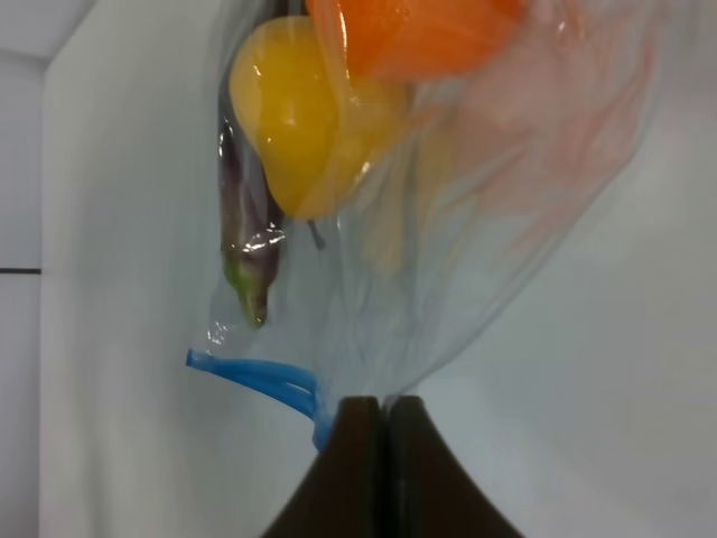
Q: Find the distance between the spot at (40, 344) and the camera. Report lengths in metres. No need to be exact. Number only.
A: 0.74
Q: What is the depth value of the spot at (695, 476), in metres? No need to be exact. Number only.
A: 0.19
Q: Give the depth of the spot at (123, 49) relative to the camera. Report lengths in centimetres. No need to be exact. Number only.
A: 56
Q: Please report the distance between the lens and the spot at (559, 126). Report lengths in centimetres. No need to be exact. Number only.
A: 23
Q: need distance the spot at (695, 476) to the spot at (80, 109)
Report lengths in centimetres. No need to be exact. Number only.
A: 62
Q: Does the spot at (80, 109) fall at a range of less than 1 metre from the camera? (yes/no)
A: yes
